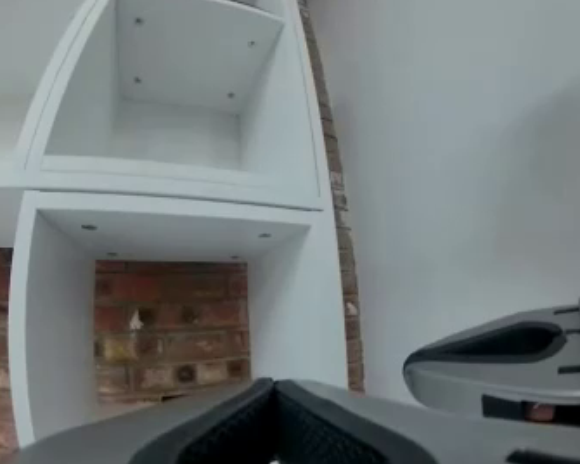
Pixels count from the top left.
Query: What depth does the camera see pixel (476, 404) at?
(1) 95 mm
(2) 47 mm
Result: (1) 95 mm
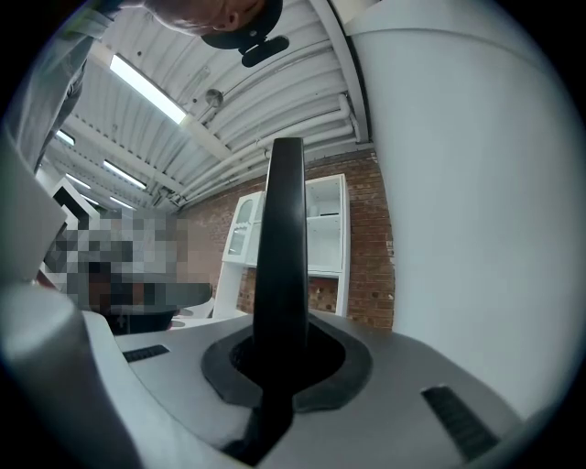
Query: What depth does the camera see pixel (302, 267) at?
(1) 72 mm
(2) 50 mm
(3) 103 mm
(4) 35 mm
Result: (1) 72 mm
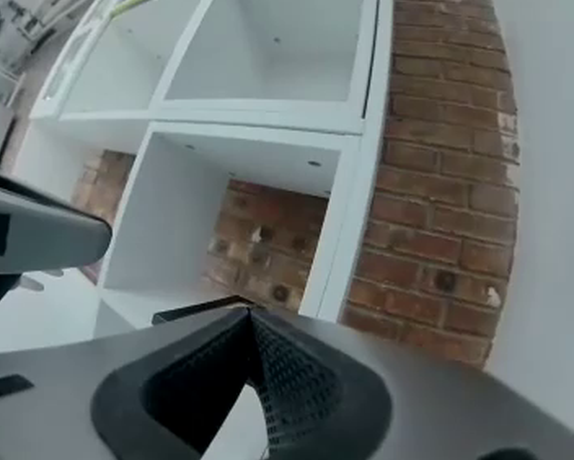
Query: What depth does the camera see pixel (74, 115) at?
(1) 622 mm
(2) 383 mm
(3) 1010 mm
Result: (2) 383 mm
